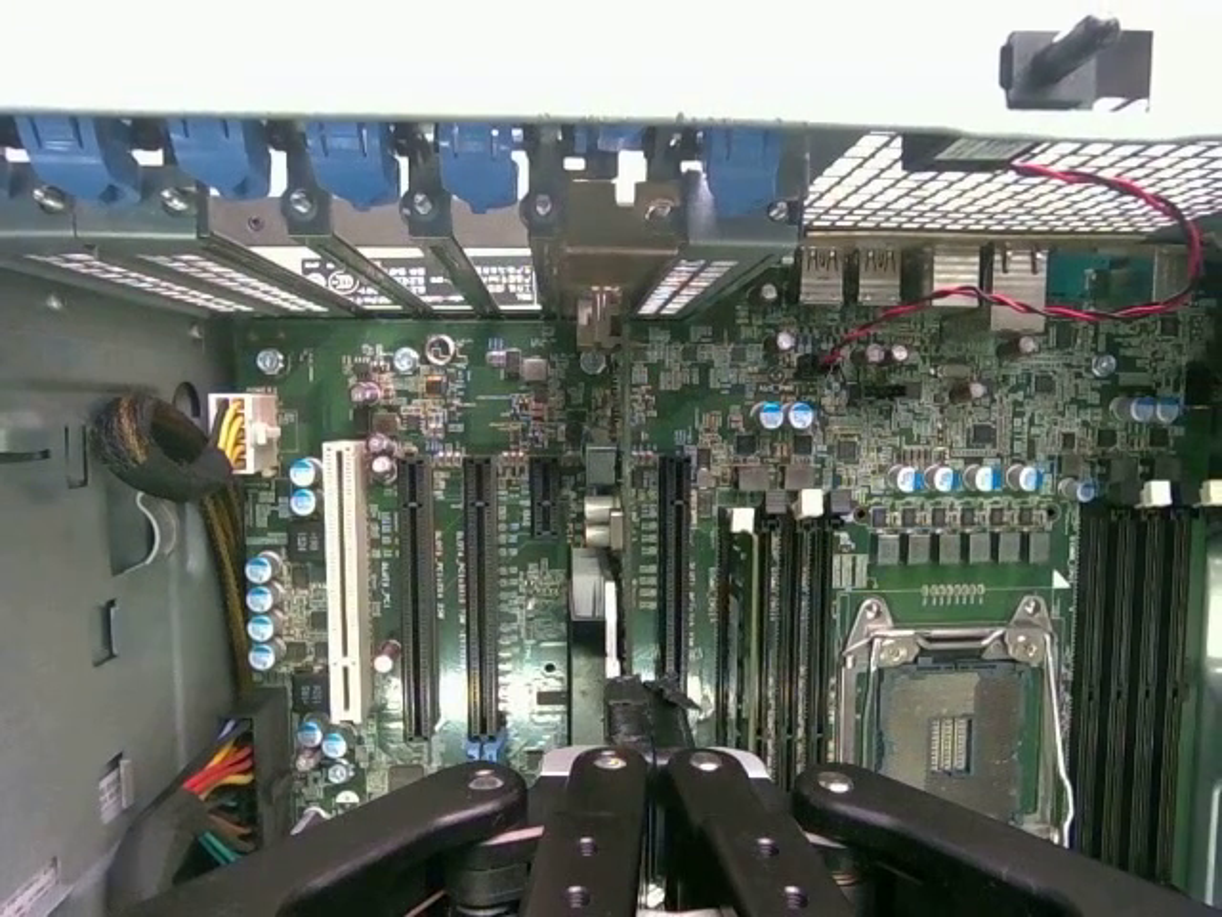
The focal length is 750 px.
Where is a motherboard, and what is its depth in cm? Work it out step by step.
Position in the image: (506, 516)
Edges: (247, 525), (1115, 560)
Apparent size = sqrt((1115 - 247)^2 + (560 - 525)^2) = 869 px
True size: about 28.6 cm
Distance from the camera = focal length * true size / apparent size = 750 * 28.6 / 869 = 24.7 cm
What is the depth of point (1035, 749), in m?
0.26
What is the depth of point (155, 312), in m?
0.20
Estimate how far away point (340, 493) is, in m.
0.23
